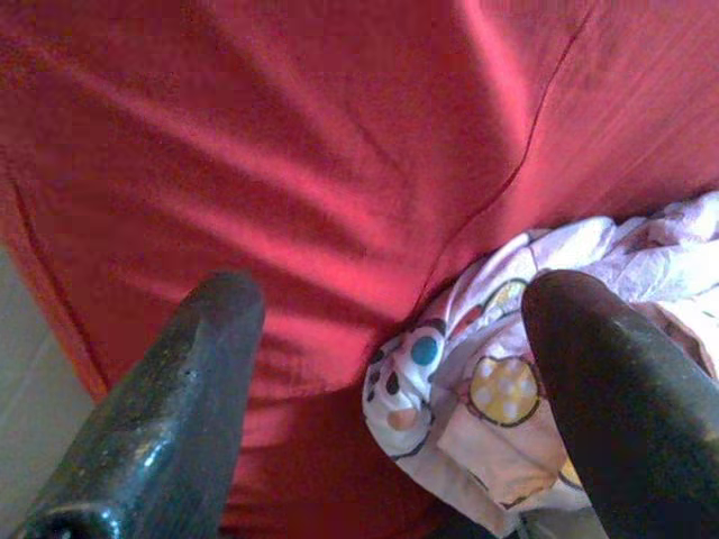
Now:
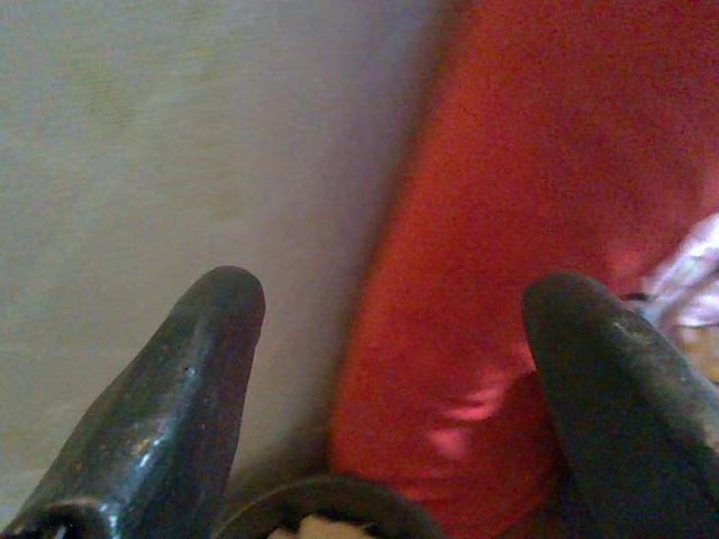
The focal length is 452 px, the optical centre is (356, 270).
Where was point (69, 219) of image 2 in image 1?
out of view
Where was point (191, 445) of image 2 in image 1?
on the gripper
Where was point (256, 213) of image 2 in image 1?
out of view
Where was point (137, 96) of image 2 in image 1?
out of view
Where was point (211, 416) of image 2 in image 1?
on the gripper
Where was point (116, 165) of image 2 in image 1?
out of view
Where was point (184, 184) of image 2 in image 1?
out of view
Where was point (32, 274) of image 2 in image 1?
out of view
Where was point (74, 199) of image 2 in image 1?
out of view
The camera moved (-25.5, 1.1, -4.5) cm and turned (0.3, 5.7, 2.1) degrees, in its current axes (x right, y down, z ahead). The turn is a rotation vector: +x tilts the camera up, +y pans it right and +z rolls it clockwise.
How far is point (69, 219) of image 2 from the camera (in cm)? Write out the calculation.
Match in image 1: out of view, so can't triangulate
Depth ≈ 23.2 cm
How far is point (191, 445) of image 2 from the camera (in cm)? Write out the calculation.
Match in image 1: it moves with the camera, so can't triangulate
Depth ≈ 6.3 cm
